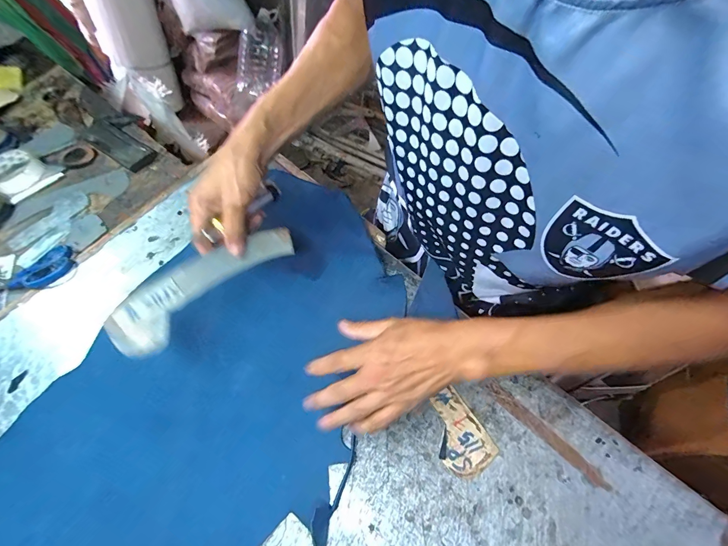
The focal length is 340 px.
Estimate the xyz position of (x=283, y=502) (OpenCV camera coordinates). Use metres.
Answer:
(-0.083, 0.238, 0.350)

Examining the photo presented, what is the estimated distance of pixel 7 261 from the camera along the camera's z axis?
1.657ft

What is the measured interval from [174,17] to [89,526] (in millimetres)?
2042

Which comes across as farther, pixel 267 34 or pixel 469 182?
pixel 267 34

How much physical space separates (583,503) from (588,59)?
39.6 centimetres

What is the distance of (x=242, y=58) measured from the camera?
1481mm

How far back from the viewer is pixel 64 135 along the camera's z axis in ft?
2.137

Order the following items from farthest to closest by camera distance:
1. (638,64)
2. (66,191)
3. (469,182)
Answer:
(66,191)
(469,182)
(638,64)

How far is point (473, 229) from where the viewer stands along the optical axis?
0.294 m

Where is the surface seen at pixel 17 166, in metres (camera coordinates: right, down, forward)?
(-0.616, -0.189, 0.593)

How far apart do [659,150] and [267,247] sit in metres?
0.346

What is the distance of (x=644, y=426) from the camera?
1.134 m

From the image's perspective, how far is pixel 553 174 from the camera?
213mm

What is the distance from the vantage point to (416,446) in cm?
37.3

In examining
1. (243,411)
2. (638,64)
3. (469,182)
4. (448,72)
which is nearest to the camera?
(638,64)

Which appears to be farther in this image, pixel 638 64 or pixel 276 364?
pixel 276 364

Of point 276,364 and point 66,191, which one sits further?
point 66,191

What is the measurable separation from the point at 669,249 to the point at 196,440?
0.455 m

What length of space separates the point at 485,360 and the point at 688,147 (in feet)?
0.654

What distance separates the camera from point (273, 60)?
1.586m

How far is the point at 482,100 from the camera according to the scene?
0.214 meters

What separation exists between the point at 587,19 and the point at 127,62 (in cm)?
228.8

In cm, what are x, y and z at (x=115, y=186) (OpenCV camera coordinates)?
(-42.3, -14.6, 57.2)
